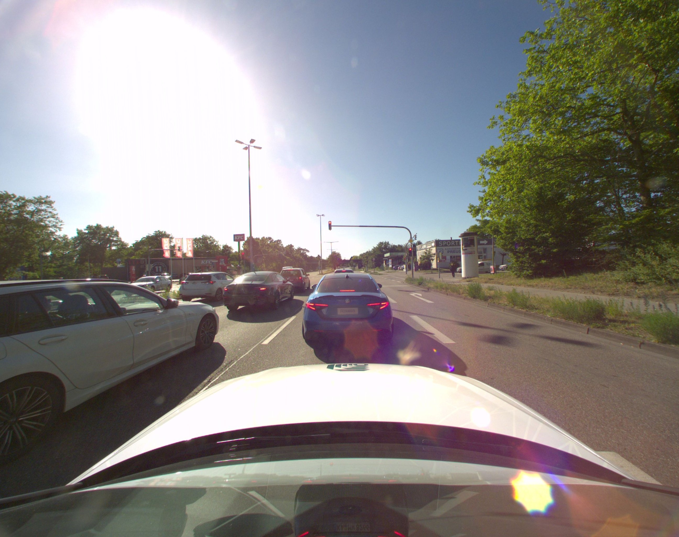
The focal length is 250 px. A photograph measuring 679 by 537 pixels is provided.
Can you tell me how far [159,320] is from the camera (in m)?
3.70

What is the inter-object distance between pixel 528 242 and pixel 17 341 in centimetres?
1832

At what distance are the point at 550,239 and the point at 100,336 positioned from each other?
16781 millimetres

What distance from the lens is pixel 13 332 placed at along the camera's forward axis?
215cm

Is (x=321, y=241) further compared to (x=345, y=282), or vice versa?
(x=321, y=241)

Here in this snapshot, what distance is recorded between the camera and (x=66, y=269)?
77693 millimetres

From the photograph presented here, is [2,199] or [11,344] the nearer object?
[11,344]

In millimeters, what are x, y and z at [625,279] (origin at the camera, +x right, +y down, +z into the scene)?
(11173, 478, 10107)

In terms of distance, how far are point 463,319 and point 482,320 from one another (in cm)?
49

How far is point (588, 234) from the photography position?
13.2 metres

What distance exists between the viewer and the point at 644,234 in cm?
1028

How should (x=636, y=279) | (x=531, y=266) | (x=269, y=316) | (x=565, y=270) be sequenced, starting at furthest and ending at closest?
(x=531, y=266)
(x=565, y=270)
(x=636, y=279)
(x=269, y=316)

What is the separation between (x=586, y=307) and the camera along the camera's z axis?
6.25 m

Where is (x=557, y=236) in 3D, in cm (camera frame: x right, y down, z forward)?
(1108, -154, 1318)

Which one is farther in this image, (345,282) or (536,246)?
(536,246)

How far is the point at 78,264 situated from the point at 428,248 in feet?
310

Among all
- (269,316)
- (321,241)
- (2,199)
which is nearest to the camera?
(269,316)

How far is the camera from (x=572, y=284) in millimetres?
11637

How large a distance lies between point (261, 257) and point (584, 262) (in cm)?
6884

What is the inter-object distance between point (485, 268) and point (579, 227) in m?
27.1

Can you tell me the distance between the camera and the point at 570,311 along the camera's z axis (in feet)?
21.2

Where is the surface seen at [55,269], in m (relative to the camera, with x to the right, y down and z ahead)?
(-88.43, 0.92, 77.92)

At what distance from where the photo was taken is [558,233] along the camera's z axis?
42.0ft
